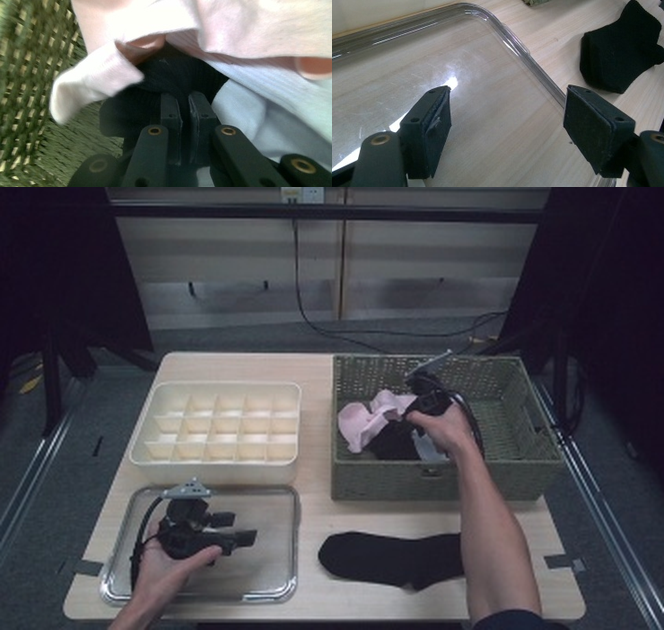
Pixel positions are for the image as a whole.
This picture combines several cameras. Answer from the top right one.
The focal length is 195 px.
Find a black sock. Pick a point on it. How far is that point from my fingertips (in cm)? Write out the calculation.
Where the fingertips would meet: pixel (505, 99), depth ≈ 11.4 cm
Black sock: pixel (622, 55), depth ≈ 25.0 cm
Ahead = object depth - fingertip depth = 25.0 - 11.4 = 13.6 cm
Right of the fingertips ≈ 16.2 cm
Down from the fingertips ≈ -4.8 cm
Total distance = √(ahead² + right² + down²) = √(13.6² + 16.2² + (-4.8)²) = 21.7 cm
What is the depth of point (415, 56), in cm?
14.5
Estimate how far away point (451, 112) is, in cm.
13.7
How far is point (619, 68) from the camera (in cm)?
23.4
